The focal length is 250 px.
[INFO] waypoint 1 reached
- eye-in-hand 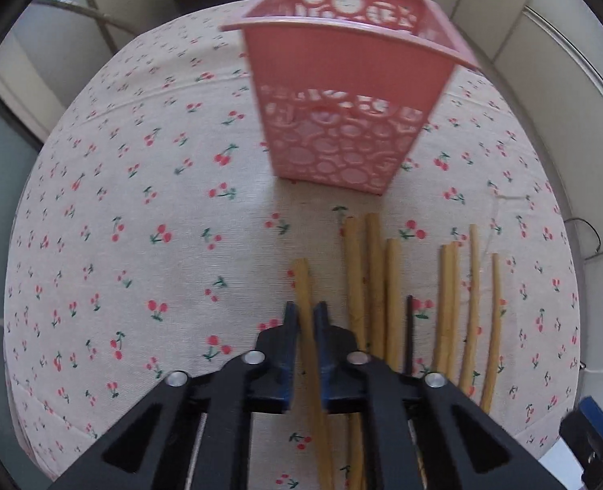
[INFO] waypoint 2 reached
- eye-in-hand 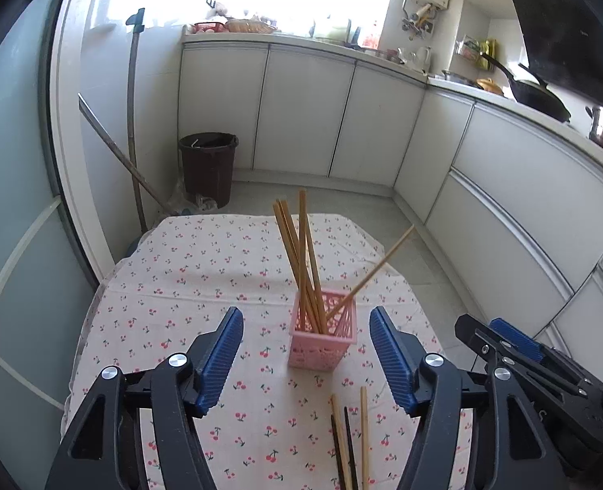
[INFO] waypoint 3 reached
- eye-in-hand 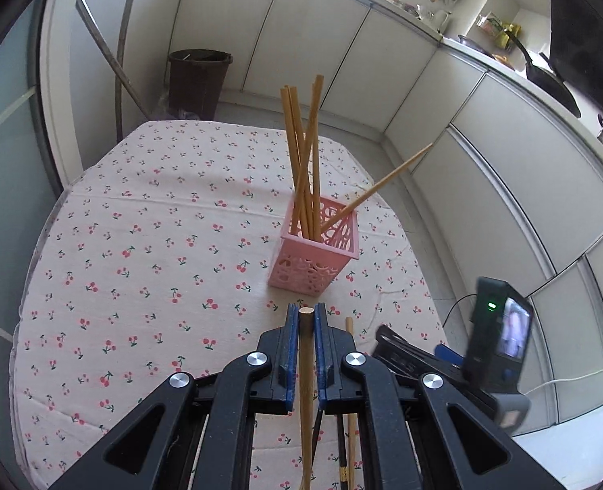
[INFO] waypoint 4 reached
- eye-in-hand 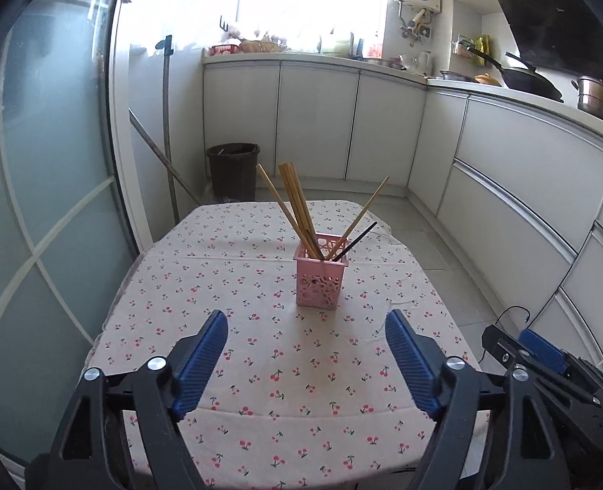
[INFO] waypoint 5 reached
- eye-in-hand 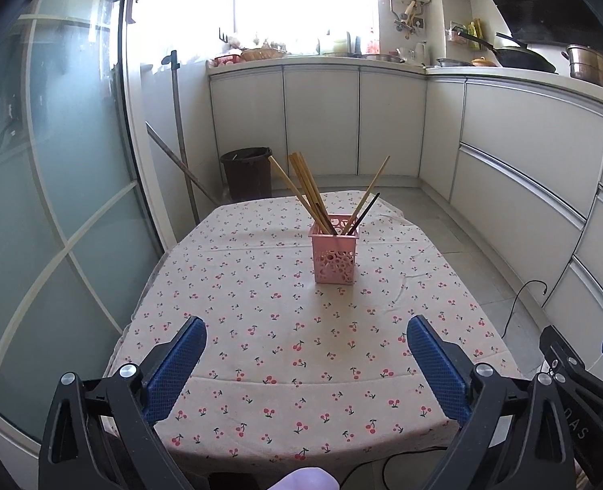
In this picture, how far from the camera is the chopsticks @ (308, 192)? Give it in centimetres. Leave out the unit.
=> 41.2
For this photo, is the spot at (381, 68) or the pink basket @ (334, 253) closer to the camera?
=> pink basket @ (334, 253)
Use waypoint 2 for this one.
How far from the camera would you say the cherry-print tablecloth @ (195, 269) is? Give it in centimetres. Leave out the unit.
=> 42.2
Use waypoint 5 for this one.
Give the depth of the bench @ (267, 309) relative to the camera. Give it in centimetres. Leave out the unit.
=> 38.3
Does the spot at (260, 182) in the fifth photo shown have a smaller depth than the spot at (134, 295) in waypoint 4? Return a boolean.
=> false
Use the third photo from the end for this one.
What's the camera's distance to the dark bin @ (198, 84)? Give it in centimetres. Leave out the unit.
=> 69.9
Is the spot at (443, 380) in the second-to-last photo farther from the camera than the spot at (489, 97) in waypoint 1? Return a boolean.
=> false
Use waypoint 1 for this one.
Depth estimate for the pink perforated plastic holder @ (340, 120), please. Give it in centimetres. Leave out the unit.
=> 8.5
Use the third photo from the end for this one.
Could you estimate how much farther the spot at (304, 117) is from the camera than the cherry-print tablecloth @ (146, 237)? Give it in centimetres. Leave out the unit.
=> 89.9
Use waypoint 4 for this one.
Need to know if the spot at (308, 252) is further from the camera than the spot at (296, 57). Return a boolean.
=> false
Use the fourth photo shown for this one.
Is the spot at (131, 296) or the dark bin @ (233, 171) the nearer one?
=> spot at (131, 296)
